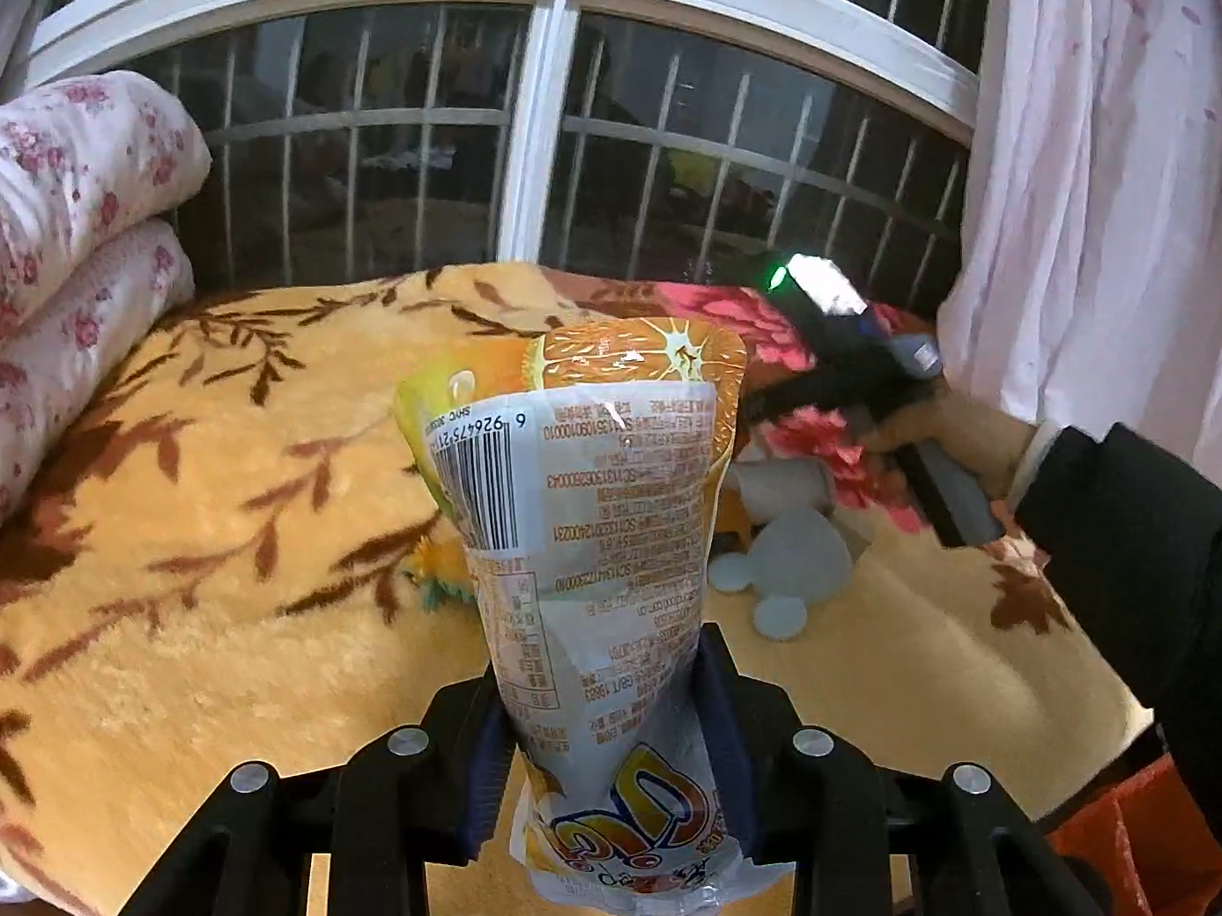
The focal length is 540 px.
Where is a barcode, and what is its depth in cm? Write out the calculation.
Location: (475, 469)
Edge pixels: (471, 436), (480, 549)
Apparent size = √((480 - 471)² + (549 - 436)²) = 113 px
True size ≈ 1.9 cm
Distance = focal length × true size / apparent size = 540 × 1.9 / 113 = 9.1 cm
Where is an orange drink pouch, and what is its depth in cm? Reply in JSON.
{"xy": [577, 450], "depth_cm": 8.3}
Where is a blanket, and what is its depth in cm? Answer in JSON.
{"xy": [196, 597], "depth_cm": 23.1}
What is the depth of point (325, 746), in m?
0.187
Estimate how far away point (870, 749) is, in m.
0.225
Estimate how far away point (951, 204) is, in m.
0.743
